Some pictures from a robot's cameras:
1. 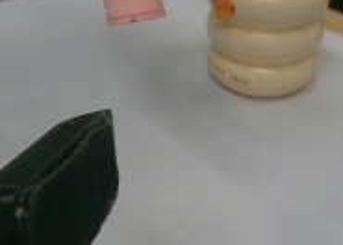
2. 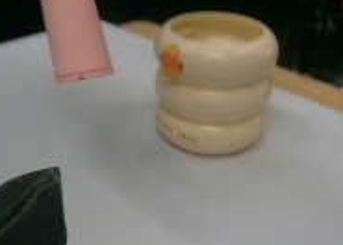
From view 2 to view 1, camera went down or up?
Down.
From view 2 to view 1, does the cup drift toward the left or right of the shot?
Right.
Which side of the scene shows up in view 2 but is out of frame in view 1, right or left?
Right.
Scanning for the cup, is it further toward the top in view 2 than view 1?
No.
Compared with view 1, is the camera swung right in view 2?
Yes.
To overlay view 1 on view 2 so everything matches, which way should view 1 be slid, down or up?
Down.
